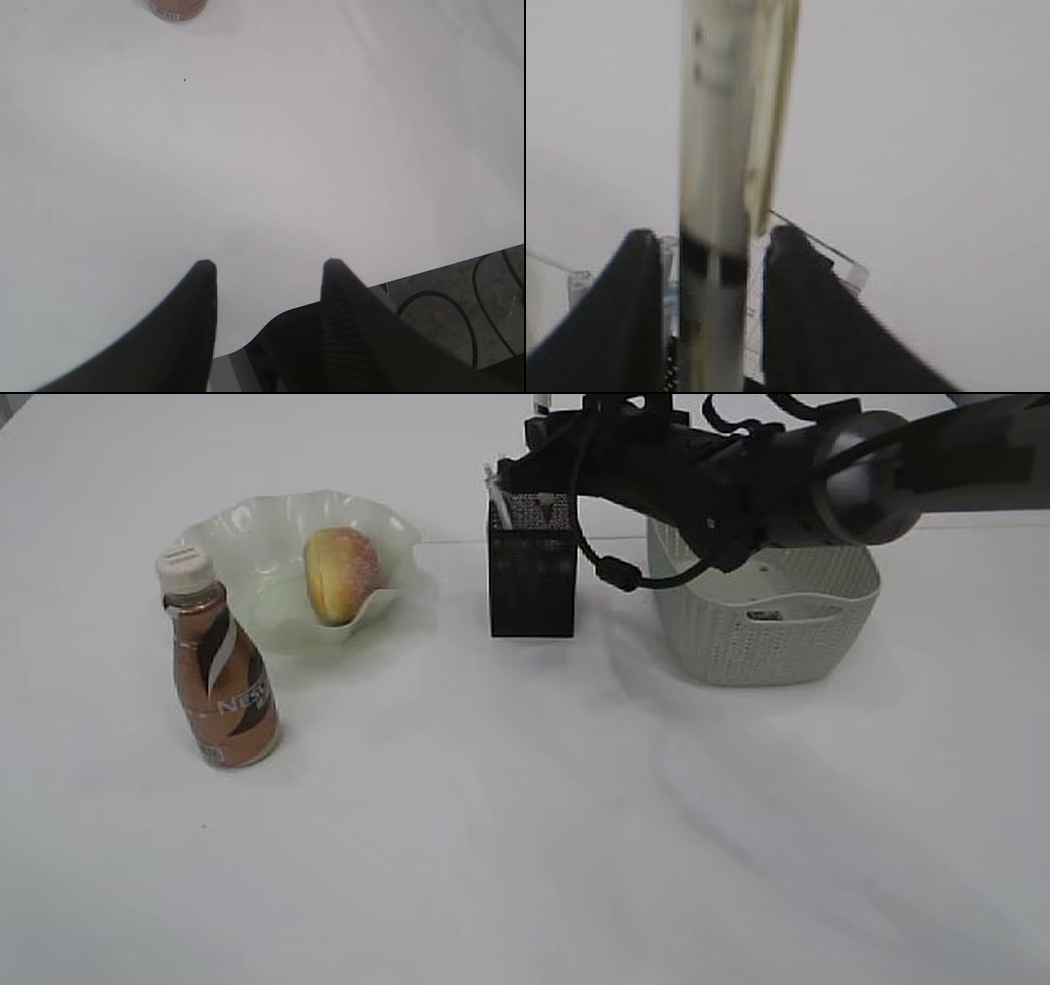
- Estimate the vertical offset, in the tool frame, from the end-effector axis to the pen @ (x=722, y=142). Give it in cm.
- 2.6 centimetres up
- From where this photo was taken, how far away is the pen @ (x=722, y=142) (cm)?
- 10.0 centimetres
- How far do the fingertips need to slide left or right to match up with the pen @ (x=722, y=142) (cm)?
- 0.2 centimetres to the right
